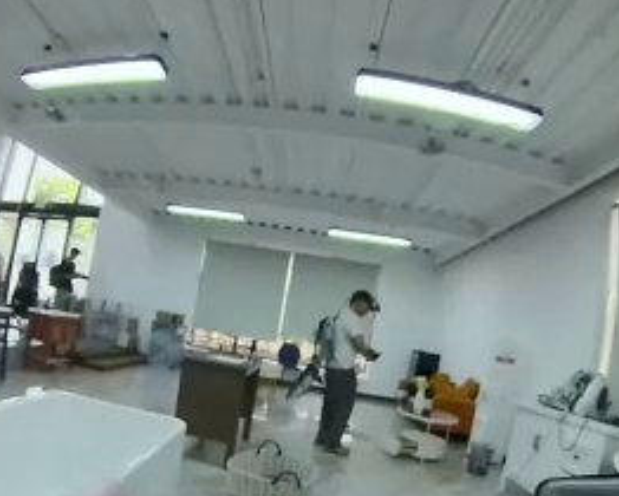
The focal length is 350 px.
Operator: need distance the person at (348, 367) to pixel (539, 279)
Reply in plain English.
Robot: As the crow flies, the person at (348, 367) to pixel (539, 279) is 2.3 m.
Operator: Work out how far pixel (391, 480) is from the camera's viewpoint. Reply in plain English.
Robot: Measured from the camera, pixel (391, 480) is 2.4 m away.
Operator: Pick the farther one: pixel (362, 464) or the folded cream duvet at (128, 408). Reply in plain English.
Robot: There isn't a folded cream duvet in this view.
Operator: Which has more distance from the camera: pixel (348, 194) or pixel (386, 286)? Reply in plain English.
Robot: Given pixel (386, 286) and pixel (348, 194), the farther one from the lens is pixel (386, 286).
